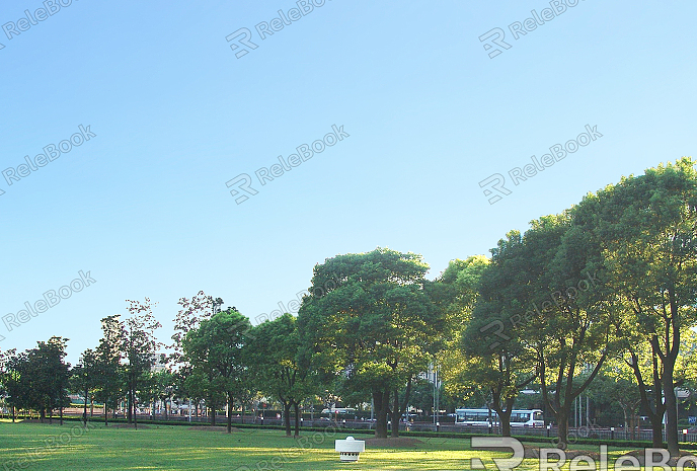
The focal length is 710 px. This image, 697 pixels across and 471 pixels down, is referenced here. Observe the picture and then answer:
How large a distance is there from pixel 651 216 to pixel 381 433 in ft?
88.2

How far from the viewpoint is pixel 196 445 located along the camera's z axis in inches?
1598

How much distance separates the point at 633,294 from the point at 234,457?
1917cm

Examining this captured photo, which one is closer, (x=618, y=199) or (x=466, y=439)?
(x=618, y=199)

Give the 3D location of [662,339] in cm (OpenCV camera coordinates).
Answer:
(1821, 607, 4048)

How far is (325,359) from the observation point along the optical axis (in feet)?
164

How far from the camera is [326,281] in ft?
181

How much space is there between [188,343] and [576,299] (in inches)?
1786

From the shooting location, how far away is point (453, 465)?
91.5ft

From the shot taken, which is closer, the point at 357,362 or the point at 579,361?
the point at 579,361

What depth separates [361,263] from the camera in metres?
53.4

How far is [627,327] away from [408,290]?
1738 centimetres

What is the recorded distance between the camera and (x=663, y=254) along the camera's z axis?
31.5 m

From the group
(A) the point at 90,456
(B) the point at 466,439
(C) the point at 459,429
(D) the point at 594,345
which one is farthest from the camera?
(C) the point at 459,429

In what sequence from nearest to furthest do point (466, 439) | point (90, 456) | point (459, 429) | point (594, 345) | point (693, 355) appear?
point (90, 456) < point (594, 345) < point (693, 355) < point (466, 439) < point (459, 429)

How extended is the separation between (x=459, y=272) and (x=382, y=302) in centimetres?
598

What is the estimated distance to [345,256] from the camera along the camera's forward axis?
179 ft

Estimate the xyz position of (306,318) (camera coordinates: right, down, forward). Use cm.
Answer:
(-311, 620, 5283)

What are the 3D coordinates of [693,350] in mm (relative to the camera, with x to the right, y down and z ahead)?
(22975, 7698, 46320)

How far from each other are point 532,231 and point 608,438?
82.3ft

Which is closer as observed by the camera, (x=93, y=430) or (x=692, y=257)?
(x=692, y=257)

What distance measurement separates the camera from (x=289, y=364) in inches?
2337

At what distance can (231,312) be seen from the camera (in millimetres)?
69092
